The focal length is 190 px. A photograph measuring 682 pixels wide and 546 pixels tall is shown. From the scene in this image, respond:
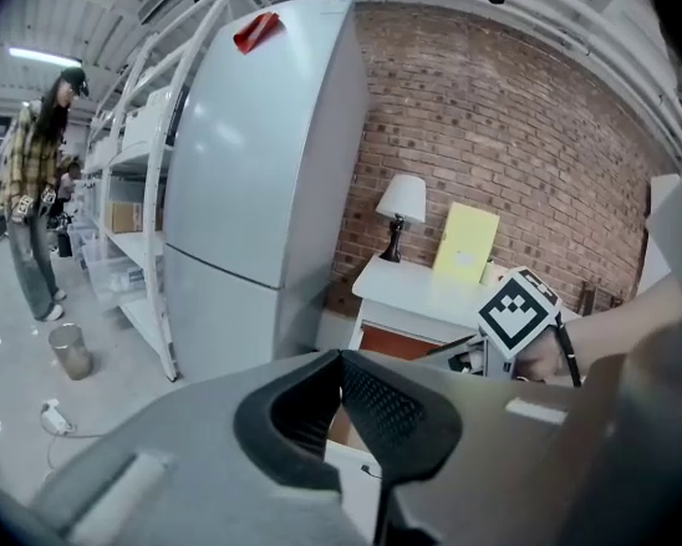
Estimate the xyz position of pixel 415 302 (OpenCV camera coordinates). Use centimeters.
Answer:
(16.1, 6.6, 39.4)

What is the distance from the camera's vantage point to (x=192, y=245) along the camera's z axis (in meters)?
0.460

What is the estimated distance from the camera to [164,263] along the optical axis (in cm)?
52.4

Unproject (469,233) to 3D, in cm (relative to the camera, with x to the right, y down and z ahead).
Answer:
(58.5, -17.4, 74.6)

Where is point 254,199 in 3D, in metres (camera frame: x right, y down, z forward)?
(-0.197, -0.165, 0.384)

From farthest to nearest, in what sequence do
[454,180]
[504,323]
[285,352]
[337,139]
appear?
[454,180] → [285,352] → [337,139] → [504,323]

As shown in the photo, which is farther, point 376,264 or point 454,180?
point 454,180

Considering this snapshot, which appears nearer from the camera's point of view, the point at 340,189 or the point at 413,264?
the point at 340,189

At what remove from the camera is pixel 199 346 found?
0.569 m

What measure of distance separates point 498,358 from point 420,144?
0.983 meters

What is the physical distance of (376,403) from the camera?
0.257 feet

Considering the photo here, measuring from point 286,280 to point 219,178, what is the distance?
12.45 inches

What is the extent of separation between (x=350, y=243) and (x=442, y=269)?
474mm

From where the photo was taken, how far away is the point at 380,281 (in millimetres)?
484

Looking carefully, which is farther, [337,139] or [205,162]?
[337,139]

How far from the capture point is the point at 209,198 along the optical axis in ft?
1.349

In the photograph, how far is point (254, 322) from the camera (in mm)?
464

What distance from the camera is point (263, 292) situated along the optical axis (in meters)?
0.433

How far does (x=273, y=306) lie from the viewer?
1.435 ft

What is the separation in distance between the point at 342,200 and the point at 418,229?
1.309 feet

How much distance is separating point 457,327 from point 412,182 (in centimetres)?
57.2

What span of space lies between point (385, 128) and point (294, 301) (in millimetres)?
935

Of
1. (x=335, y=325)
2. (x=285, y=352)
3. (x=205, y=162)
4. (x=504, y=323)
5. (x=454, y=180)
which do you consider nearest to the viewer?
(x=504, y=323)
